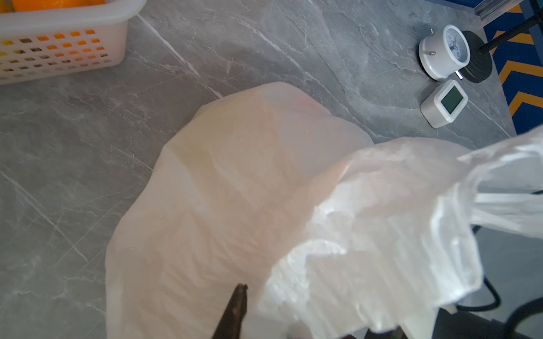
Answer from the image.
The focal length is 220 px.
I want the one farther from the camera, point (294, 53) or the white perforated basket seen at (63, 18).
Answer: Point (294, 53)
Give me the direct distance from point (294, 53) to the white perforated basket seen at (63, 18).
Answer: Approx. 276mm
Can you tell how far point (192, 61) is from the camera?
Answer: Approx. 284mm
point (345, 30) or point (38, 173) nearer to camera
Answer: Point (38, 173)
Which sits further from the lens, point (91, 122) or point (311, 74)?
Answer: Point (311, 74)
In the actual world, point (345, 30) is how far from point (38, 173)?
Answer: Approx. 469mm
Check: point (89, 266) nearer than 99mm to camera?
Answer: No
